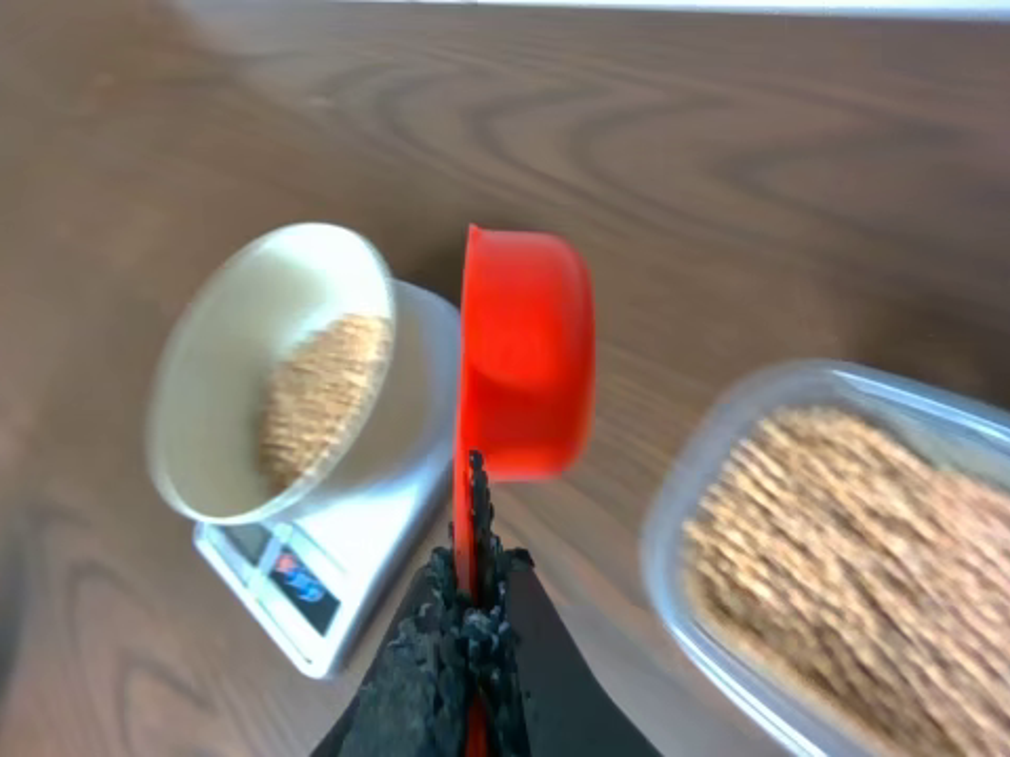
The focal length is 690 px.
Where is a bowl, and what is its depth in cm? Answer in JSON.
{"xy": [304, 276], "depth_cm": 41.0}
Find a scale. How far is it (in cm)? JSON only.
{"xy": [308, 564], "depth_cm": 39.7}
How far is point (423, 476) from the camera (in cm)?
37.5
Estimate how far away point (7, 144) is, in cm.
90.4
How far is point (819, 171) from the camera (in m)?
0.34
